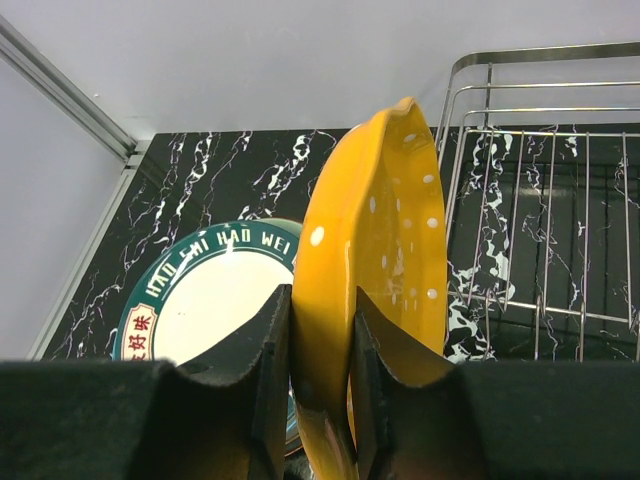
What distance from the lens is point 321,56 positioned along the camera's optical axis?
16.72 inches

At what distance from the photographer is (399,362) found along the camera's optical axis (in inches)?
3.02

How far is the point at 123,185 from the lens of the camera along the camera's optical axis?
24.82 inches

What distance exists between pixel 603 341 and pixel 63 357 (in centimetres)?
58.4

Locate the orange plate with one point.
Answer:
(384, 221)

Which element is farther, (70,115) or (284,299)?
(70,115)

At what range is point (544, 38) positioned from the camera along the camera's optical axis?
0.349 m

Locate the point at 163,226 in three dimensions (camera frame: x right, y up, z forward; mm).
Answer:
(-220, 24, 535)

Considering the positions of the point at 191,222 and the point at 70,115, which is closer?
the point at 191,222

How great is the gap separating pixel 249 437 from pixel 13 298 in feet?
2.078

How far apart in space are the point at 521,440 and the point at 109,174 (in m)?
0.743

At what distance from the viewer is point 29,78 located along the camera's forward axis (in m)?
0.522

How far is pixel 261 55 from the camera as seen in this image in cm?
44.2

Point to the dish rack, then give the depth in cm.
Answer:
(560, 60), 35.4 cm

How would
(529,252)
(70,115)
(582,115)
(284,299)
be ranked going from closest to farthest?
(284,299)
(529,252)
(582,115)
(70,115)

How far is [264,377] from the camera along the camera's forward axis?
8.0cm

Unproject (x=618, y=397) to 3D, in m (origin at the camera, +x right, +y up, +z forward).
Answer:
(0.024, -0.012, 0.032)

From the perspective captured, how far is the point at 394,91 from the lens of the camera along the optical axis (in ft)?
1.463

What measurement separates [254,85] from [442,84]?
227 mm
